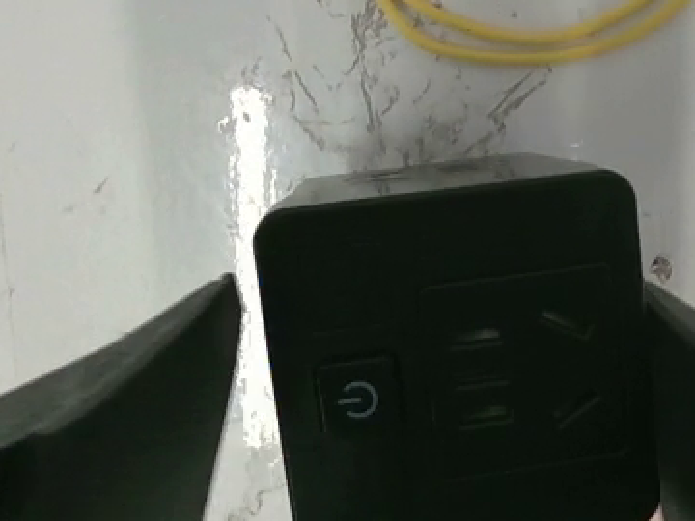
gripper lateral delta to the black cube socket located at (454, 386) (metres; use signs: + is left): -0.004
